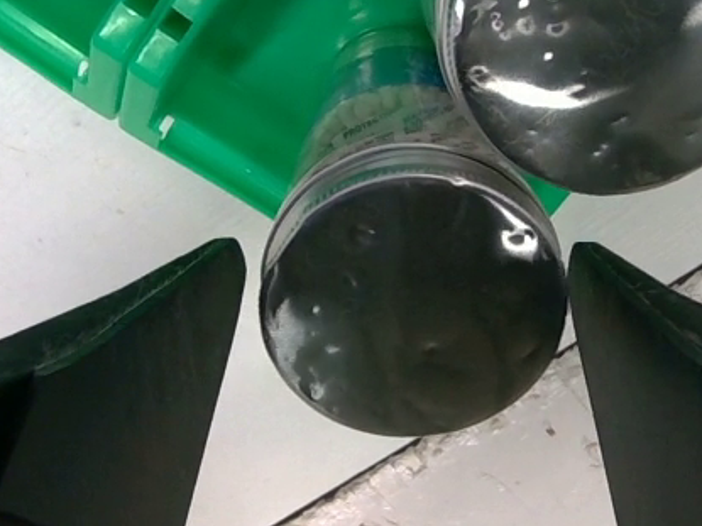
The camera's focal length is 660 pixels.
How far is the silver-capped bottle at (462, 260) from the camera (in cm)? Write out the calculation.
Physical span ≈ 5.3 cm
Endpoints: (290, 194), (566, 301)
Span in pixels = √((566 − 290)² + (301 − 194)²) = 296 px
Distance = focal length × physical span / span in pixels = 660 × 5.3 / 296 = 11.8 cm
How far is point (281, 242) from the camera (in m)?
0.11
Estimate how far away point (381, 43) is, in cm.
21.9
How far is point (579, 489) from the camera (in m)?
0.34
